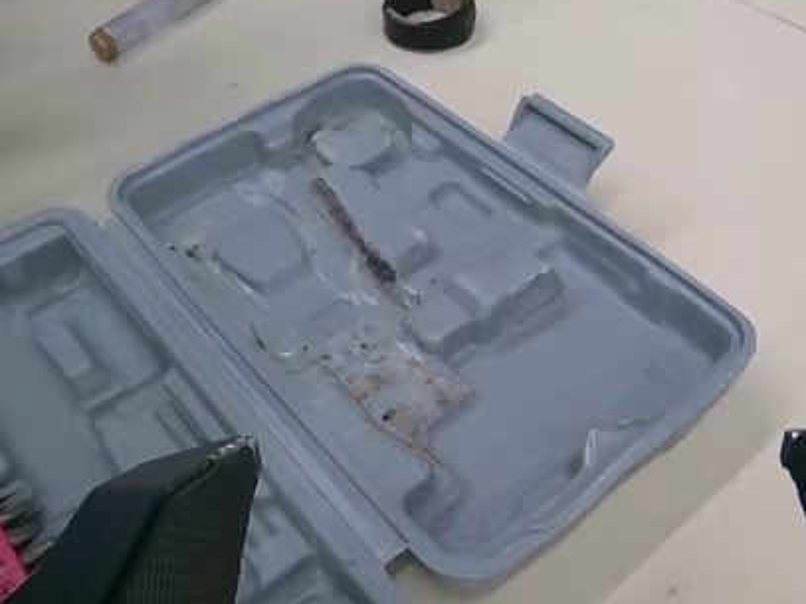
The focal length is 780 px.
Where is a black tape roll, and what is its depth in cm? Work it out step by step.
Position in the image: (410, 32)
Endpoints: (383, 15), (476, 15)
Size in the image = 476 - 383 = 93 px
Physical size ≈ 4.2 cm
Depth = focal length * physical size / size in the image = 780 * 4.2 / 93 = 35.2 cm
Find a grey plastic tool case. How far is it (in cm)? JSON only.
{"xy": [357, 284], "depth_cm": 25.7}
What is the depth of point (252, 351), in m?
0.232
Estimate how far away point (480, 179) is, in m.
0.279
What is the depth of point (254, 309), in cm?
25.3
